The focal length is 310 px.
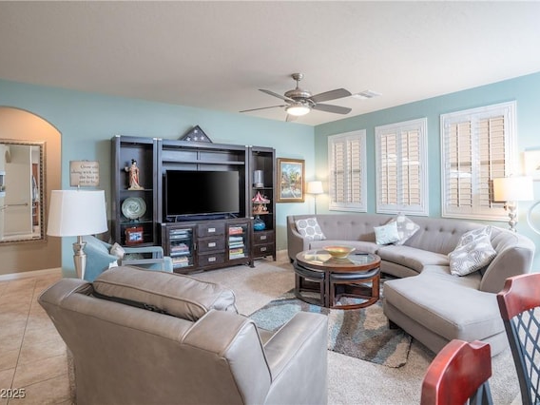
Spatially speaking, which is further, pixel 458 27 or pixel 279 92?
pixel 279 92

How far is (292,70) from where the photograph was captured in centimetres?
351

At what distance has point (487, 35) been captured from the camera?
9.04 feet

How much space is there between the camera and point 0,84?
3.79 metres

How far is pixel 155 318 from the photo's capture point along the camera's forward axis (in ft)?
3.69

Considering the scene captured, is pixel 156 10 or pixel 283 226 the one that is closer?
pixel 156 10

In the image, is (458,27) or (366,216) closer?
(458,27)

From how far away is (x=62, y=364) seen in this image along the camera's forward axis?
235 cm

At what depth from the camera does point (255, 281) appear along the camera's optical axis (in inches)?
170

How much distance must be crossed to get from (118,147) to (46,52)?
134cm

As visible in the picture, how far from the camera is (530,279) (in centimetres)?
112

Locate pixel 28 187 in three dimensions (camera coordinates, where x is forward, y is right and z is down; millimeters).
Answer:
(4866, -3758, -230)

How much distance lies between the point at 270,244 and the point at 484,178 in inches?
135

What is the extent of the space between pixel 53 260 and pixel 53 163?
1.59m

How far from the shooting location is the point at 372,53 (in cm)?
312

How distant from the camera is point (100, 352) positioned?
1.33 m

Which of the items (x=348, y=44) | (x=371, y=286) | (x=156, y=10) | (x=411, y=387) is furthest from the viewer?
(x=371, y=286)

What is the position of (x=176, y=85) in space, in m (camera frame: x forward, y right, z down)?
(4.07, -1.23, -1.55)

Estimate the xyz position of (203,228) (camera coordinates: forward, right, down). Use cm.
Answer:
(477, -102, 40)

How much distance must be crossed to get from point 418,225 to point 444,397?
442 cm

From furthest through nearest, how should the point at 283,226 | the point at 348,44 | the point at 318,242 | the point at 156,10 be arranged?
the point at 283,226 → the point at 318,242 → the point at 348,44 → the point at 156,10

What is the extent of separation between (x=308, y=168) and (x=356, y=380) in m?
5.06

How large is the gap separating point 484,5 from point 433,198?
301 centimetres
